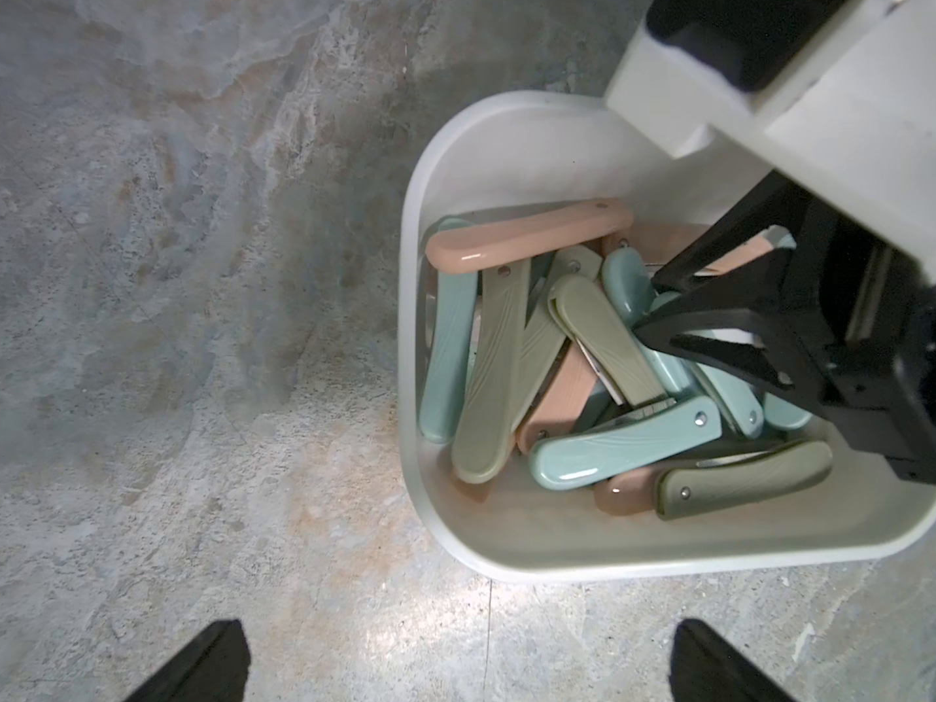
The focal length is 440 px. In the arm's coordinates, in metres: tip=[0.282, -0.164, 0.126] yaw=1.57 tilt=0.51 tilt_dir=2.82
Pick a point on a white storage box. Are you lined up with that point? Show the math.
White storage box: at (528, 147)
Where the gripper would land: (410, 505)
Gap right in the picture ~ 0.044 m
Gap up in the picture ~ 0.142 m
Picture right, in the arm's axes = (cos(yaw), sin(yaw)) = (cos(1.57), sin(1.57)) = (0.001, 1.000)
Picture up, in the arm's axes = (-sin(yaw), cos(yaw)) = (-1.000, 0.001)
Move = gap right * picture right + gap up * picture up = 0.044 * (0.001, 1.000) + 0.142 * (-1.000, 0.001) = (-0.142, 0.044) m
Goal = tip + move = (0.282, -0.164) + (-0.142, 0.044) = (0.140, -0.120) m
Length of the move = sqrt((-0.142)**2 + 0.044**2) = 0.149 m
Lined up (within 0.02 m)? 0.149 >= 0.02, so no
